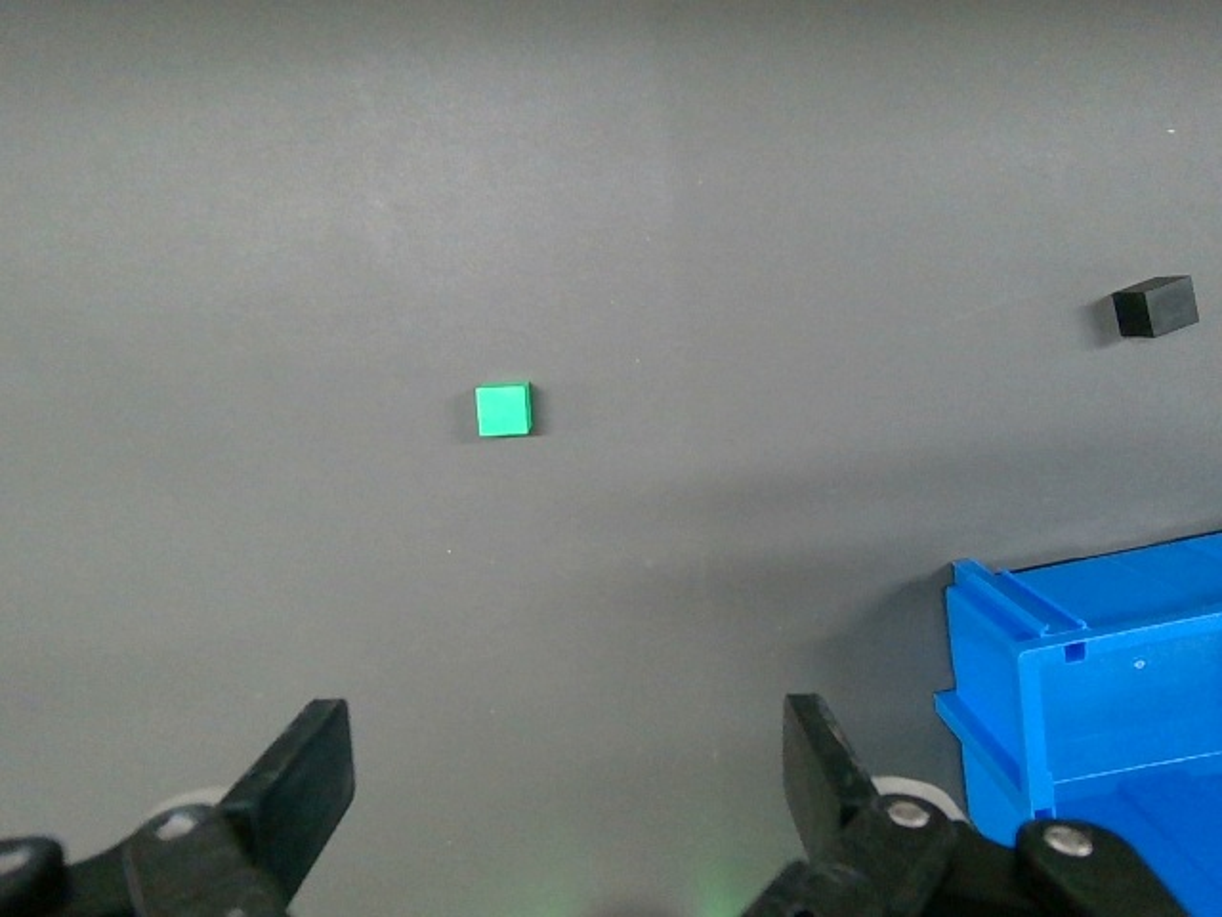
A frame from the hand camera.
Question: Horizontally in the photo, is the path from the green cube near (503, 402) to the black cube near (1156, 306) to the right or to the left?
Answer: right

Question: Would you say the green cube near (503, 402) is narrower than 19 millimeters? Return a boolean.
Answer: false

